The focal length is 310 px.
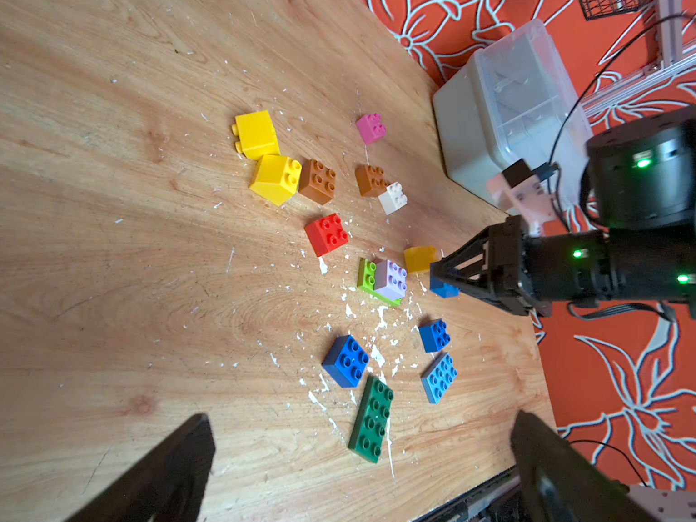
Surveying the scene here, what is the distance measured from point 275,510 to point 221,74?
34.4 cm

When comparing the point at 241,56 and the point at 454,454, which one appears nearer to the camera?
the point at 241,56

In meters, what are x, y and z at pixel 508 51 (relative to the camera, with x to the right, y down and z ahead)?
(0.276, -0.338, 0.506)

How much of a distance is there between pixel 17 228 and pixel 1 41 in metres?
0.110

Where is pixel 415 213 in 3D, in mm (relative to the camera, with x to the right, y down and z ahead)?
(105, -69, 465)

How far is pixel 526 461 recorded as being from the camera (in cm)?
8.4

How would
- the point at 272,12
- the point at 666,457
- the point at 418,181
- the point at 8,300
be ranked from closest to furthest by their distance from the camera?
the point at 8,300
the point at 272,12
the point at 418,181
the point at 666,457

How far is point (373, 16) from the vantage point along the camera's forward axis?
539 millimetres

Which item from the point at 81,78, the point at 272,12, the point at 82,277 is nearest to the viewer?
the point at 82,277

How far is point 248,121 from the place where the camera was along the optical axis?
10.76 inches

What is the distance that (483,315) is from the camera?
1.755 ft

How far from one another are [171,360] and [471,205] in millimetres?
592

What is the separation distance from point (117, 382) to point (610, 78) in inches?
40.23

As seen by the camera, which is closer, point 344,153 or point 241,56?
point 241,56

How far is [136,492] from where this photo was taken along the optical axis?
70 millimetres

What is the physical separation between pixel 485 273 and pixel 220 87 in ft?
0.969

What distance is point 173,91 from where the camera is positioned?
0.252m

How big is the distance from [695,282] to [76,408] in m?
0.374

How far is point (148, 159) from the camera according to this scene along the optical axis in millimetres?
227

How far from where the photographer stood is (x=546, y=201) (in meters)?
0.294

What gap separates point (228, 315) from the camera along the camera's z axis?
0.238m

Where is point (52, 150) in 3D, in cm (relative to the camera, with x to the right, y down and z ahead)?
(-18.0, -6.3, 19.1)

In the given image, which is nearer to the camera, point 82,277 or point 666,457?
point 82,277
